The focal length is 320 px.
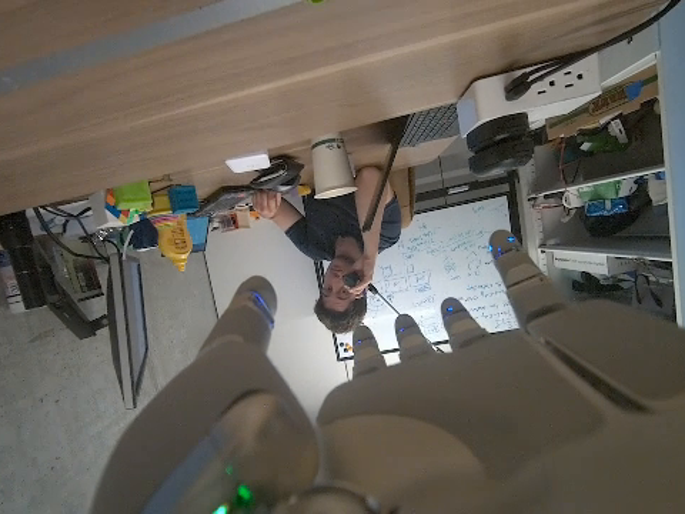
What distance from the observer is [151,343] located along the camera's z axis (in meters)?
1.604

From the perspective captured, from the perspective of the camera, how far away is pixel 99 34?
0.636 ft

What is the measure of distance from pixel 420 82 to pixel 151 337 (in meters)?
1.748

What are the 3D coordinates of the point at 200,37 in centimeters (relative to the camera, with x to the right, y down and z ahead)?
(-9.5, -13.4, 21.6)

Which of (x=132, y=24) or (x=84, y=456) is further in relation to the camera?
(x=84, y=456)

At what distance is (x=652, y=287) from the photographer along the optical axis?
147.7 centimetres

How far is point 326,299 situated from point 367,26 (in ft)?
3.422

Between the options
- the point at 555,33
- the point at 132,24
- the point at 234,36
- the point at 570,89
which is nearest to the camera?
the point at 132,24

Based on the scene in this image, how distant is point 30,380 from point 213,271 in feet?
4.374

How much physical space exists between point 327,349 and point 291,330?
11.56 inches

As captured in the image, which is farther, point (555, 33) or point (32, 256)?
point (32, 256)

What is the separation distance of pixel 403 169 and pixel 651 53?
83.3 cm

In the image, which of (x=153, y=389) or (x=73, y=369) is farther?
(x=153, y=389)

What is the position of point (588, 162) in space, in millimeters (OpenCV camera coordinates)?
(1458, -513, 1933)

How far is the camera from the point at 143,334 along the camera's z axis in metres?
1.166

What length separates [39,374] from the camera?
1047 mm

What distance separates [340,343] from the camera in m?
2.076

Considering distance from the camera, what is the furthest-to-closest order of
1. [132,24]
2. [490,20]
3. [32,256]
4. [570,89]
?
1. [32,256]
2. [570,89]
3. [490,20]
4. [132,24]

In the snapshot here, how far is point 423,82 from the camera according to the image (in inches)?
14.22

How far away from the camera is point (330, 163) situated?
594 millimetres

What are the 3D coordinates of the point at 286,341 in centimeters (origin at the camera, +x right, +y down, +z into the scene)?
(-42.6, 58.9, 233.4)

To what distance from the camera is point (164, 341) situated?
1.712 metres

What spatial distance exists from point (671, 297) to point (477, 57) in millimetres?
1734
